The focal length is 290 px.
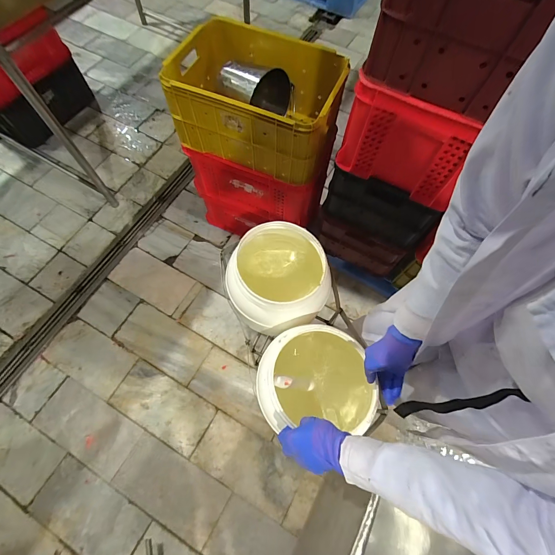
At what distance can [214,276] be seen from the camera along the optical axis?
54.96 inches

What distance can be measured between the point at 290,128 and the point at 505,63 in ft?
1.514

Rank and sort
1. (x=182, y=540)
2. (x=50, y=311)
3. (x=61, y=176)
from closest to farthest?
(x=182, y=540), (x=50, y=311), (x=61, y=176)

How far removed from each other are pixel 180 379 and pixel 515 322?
3.874ft

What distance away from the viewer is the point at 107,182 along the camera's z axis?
1.585m

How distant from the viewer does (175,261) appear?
4.677ft

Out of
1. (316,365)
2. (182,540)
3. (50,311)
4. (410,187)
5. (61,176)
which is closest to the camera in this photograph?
(316,365)

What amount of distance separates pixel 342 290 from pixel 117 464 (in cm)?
113.6

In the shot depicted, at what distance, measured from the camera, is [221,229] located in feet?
4.842

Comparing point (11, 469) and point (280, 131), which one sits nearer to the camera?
point (280, 131)

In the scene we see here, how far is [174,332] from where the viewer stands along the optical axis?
1274 mm

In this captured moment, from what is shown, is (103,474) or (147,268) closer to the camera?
(103,474)

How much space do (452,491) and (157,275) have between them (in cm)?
133.3

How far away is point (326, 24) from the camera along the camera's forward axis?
2183mm

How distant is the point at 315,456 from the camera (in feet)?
1.465

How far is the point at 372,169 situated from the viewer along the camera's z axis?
2.684ft

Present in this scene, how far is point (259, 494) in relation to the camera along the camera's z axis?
1060 millimetres

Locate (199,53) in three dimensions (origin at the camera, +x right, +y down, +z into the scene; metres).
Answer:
(-0.255, -0.736, 0.965)

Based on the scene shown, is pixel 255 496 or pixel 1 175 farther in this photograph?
pixel 1 175

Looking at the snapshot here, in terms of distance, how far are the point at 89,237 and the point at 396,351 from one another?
1.506 m

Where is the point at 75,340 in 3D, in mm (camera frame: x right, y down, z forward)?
(-870, 271, 1265)

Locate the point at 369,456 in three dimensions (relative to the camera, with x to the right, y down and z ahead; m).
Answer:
(0.123, 0.239, 0.391)

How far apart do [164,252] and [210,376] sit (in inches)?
25.52
